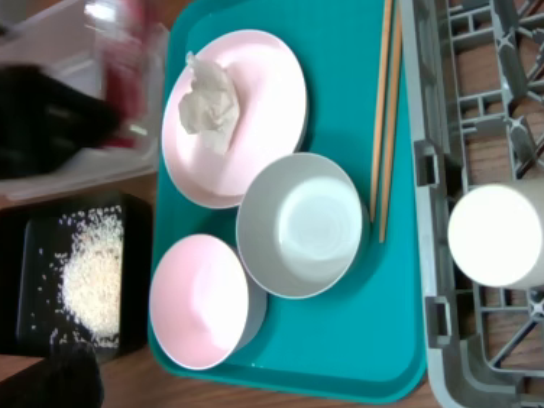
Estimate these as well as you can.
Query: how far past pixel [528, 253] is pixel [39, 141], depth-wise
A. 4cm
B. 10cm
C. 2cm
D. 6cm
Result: D
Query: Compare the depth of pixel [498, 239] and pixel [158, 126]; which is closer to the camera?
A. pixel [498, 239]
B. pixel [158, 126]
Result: A
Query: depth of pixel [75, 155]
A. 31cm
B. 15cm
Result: A
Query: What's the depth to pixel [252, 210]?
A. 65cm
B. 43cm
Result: B
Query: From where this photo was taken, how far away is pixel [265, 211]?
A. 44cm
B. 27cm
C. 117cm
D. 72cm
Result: A
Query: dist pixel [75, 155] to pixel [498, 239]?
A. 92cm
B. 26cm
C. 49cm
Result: B
